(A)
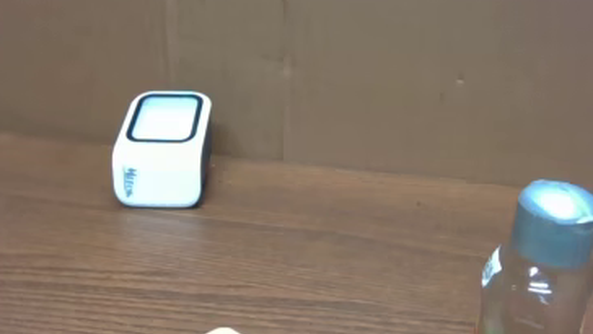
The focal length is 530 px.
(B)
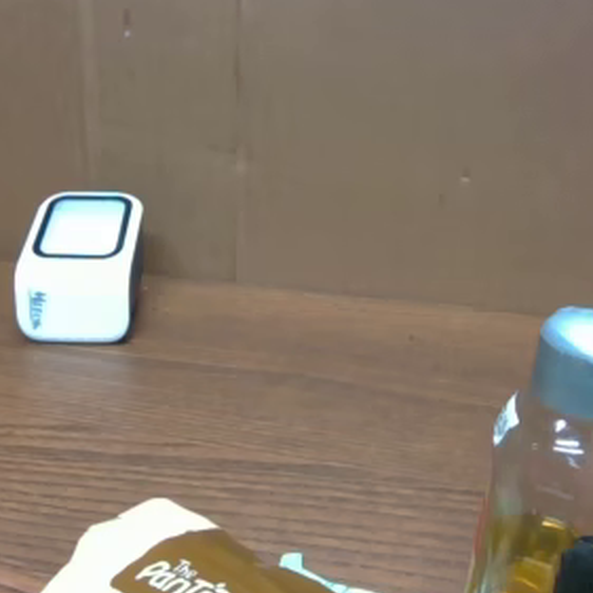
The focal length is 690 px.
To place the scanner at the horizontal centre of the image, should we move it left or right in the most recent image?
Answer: right
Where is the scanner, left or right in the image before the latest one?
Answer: left
